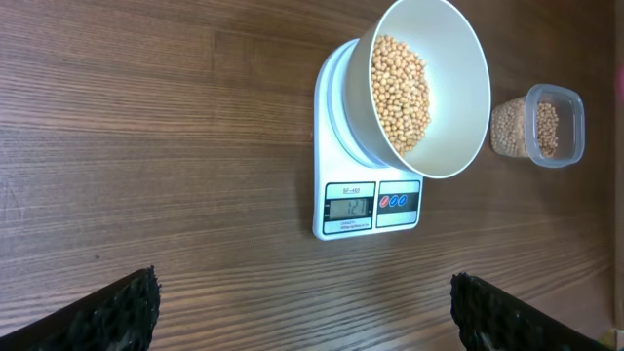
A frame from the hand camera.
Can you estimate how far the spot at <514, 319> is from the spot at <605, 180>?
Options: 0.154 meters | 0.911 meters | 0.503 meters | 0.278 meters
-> 0.911 meters
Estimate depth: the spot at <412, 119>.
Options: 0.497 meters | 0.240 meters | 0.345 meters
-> 0.345 meters
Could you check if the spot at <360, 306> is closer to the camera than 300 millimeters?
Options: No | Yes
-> No
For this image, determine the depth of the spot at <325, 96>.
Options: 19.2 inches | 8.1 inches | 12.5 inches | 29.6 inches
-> 12.5 inches
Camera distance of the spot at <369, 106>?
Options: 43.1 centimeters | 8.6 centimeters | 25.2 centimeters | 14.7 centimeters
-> 25.2 centimeters
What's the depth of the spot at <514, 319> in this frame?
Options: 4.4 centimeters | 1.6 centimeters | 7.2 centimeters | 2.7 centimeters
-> 7.2 centimeters
